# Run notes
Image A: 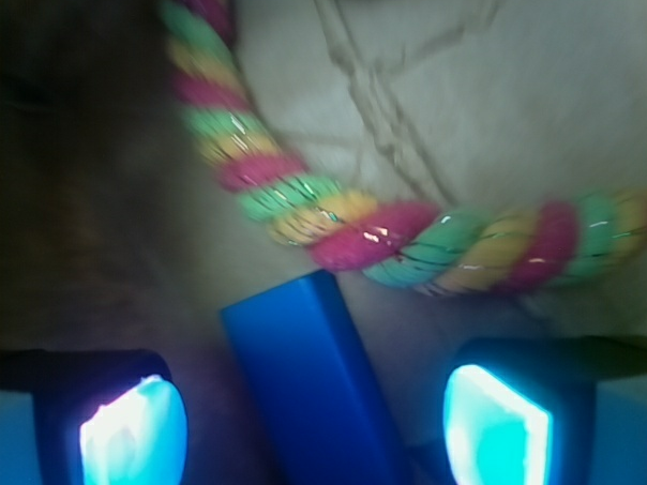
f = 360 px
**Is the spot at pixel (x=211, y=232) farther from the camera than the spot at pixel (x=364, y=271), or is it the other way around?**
the spot at pixel (x=211, y=232)

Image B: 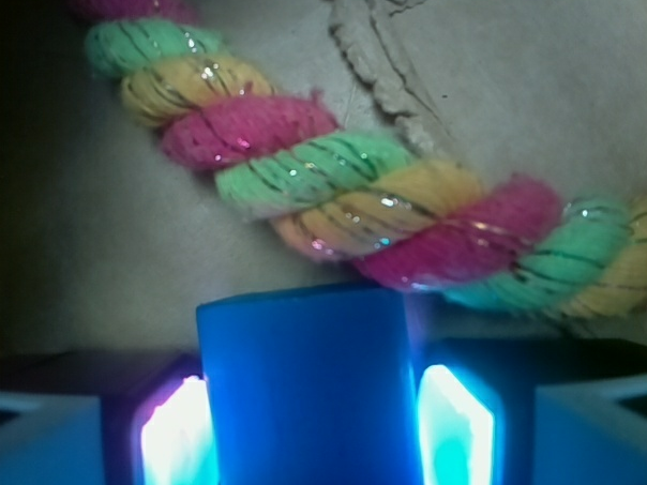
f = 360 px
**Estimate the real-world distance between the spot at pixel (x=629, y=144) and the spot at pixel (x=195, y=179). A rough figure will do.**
9cm

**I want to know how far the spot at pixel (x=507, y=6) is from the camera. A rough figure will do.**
7cm

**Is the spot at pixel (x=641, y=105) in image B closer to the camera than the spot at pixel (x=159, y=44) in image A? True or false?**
true

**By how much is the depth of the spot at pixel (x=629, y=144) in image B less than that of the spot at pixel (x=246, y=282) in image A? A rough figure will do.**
4cm

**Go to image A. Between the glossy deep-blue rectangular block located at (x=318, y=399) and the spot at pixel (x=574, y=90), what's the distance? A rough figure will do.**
11cm

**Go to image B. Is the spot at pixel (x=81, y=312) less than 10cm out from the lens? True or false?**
true

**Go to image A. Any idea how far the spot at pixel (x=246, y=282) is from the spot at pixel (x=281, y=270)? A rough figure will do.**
1cm

